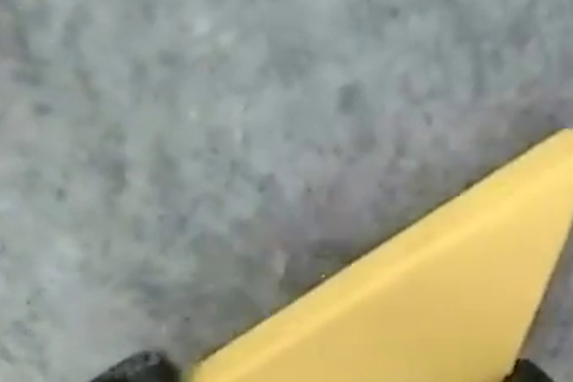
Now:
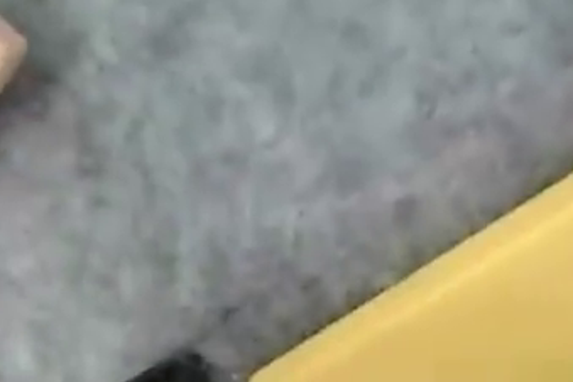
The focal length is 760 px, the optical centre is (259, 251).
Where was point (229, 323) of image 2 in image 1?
[184, 230]
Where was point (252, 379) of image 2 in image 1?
moved
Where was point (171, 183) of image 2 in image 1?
[112, 87]
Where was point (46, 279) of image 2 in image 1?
[0, 194]
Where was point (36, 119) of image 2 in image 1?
out of view
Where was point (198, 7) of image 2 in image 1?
out of view
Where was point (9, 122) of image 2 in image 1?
out of view
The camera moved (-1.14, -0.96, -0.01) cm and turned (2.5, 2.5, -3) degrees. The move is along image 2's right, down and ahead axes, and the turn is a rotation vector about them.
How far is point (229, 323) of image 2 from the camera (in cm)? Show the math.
In image 1: (184, 230)
Lens distortion: small
With the camera's turn undone = (184, 230) rotated by (-2.5, -2.5, 3) degrees = (151, 258)
Parallax in x = 151 - 229 = -78 px
Pixels from centre = 151 - 259 = -108 px
Depth = (focal length * move right - pixels from centre * move ahead) / parallax = (760 * (-1.14) - (-108) * (-0.01)) / (-78) = (-866.4 - 1.08) / (-78) = -867.48 / (-78) = 11.1 cm
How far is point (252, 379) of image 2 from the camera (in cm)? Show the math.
In image 1: it moved, so can't triangulate
Depth by eye: about 11.5 cm
